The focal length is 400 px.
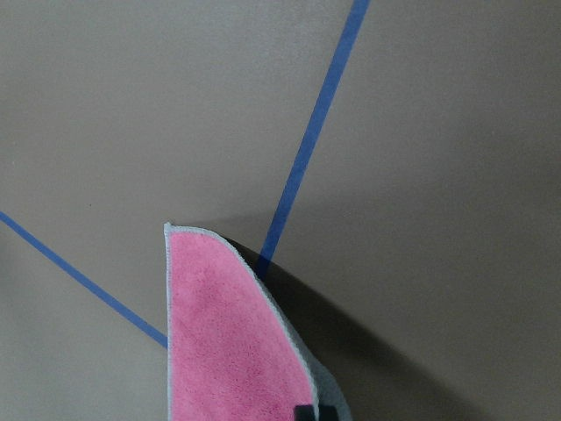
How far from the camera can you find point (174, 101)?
0.326 metres

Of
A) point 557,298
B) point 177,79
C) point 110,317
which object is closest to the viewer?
point 557,298

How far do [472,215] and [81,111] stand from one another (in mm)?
343

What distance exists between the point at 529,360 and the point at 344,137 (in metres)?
0.169

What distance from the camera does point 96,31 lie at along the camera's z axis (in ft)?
1.179

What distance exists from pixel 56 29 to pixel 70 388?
36.1 cm

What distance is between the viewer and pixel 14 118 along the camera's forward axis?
42.6cm

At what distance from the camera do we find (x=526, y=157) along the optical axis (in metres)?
0.220

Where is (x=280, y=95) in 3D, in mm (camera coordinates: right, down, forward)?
(0, -80, 283)

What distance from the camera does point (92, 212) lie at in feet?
1.255

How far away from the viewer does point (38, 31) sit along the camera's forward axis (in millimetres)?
396

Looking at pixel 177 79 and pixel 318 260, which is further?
pixel 177 79

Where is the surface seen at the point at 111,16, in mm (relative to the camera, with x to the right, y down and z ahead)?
(-146, -167, 350)

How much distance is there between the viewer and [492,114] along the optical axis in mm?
226

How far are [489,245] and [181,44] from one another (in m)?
0.263

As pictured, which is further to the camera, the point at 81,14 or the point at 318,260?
the point at 81,14

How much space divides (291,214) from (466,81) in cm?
13.7

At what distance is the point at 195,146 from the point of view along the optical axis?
0.321 m

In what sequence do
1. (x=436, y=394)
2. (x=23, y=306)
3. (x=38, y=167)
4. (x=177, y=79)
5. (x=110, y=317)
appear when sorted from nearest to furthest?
(x=436, y=394) < (x=177, y=79) < (x=110, y=317) < (x=38, y=167) < (x=23, y=306)

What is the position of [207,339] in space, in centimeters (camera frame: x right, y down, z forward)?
(-5.9, 10.6, 32.6)

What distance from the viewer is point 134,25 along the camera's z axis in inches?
13.33

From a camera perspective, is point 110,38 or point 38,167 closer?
point 110,38

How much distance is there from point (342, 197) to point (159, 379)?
235mm
